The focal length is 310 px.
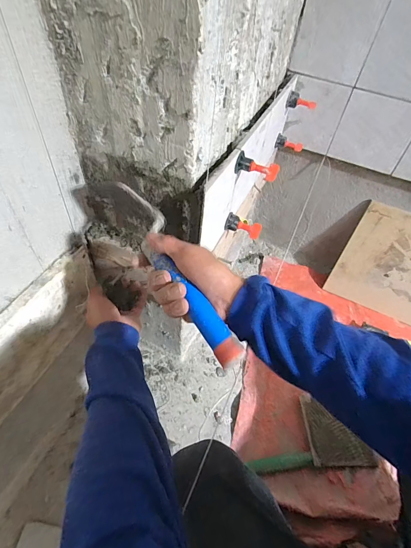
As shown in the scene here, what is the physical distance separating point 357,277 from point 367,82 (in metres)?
0.49

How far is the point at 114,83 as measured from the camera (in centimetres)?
33.5

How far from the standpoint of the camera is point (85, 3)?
29.0 centimetres

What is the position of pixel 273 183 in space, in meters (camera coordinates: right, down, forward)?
(0.189, -0.252, 0.878)

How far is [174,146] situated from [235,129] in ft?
0.44

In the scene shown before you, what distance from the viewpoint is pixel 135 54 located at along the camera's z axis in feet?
1.00

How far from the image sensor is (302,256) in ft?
3.24

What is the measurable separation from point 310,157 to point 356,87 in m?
0.17

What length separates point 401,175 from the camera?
2.322 feet

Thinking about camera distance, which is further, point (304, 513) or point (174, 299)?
point (304, 513)

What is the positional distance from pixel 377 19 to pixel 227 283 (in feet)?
1.89

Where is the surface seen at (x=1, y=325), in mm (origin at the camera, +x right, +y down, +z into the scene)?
(-262, 65, 402)

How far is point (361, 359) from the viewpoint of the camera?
0.921 feet

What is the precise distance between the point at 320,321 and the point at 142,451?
0.716 ft

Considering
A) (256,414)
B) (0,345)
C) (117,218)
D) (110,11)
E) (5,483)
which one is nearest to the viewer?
(110,11)

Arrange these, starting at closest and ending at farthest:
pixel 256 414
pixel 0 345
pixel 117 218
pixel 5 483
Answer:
pixel 0 345 → pixel 117 218 → pixel 5 483 → pixel 256 414

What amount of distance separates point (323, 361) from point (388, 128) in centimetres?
60.5

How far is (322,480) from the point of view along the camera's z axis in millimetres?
638

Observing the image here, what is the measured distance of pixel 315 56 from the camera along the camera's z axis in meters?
0.62

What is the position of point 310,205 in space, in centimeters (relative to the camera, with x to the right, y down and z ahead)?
(29.1, -19.0, 86.9)

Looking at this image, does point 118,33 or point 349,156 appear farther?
point 349,156

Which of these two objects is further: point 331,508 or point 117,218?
point 331,508

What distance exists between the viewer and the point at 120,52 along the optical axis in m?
0.31
